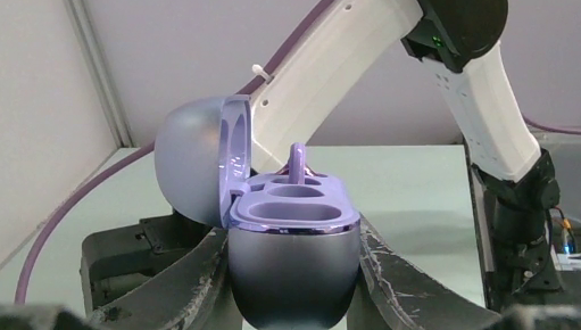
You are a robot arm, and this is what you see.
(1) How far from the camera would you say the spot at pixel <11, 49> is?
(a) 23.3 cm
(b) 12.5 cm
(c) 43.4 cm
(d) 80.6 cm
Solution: (d)
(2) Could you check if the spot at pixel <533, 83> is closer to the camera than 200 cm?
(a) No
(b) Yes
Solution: (b)
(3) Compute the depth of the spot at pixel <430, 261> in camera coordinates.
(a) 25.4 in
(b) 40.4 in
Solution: (a)
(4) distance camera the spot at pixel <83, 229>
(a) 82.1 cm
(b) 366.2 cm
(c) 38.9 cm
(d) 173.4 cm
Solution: (a)
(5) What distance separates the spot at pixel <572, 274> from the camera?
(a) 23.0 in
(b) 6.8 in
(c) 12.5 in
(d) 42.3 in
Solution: (a)
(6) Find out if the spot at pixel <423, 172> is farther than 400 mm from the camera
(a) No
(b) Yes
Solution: (b)
